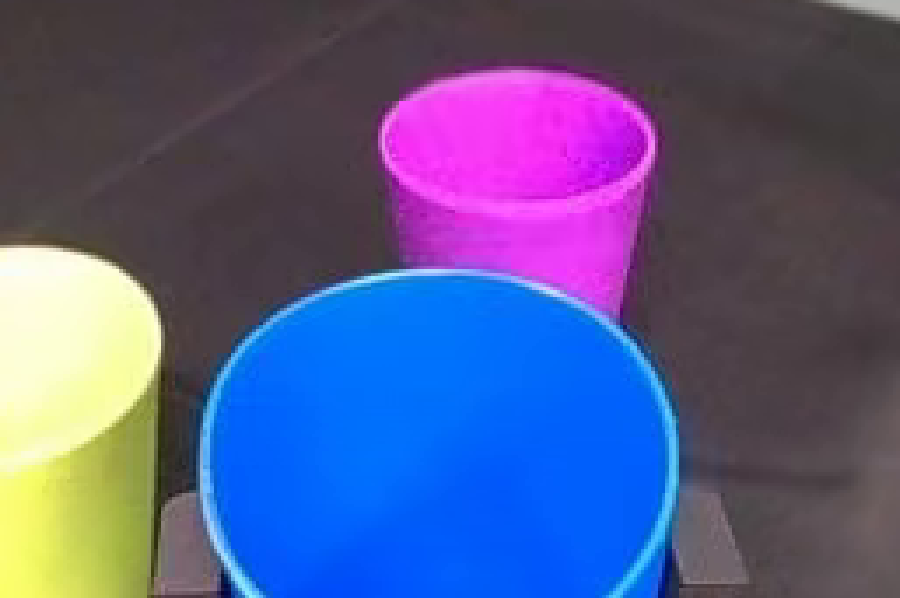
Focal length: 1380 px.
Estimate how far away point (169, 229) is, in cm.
43.5
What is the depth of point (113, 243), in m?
0.43
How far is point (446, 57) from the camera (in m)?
0.53
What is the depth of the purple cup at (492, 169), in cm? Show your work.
Physical size ≈ 6.5 cm
Opposite edges: (381, 140), (642, 208)
Apparent size = √((642 - 381)² + (208 - 140)²) = 270 px
Depth = focal length · physical size / apparent size = 1380 · 6.5 / 270 = 33.2 cm
